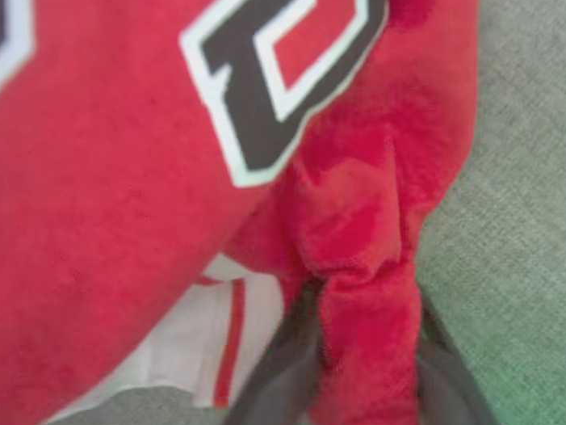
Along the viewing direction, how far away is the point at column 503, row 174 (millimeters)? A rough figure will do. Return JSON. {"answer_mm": 89}
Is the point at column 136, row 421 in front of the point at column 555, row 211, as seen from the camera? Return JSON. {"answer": false}
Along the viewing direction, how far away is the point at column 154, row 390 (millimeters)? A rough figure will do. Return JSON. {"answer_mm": 107}
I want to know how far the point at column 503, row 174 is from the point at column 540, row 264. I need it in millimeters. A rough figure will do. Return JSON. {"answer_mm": 23}
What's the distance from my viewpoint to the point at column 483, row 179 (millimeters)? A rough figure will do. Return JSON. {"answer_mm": 91}
